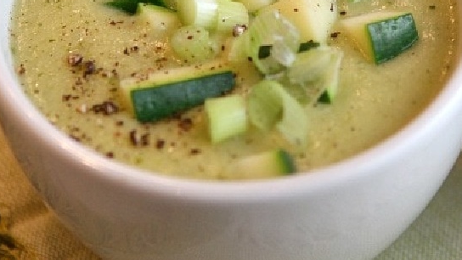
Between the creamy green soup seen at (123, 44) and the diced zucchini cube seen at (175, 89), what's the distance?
24 mm
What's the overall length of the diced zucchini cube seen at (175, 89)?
24 mm
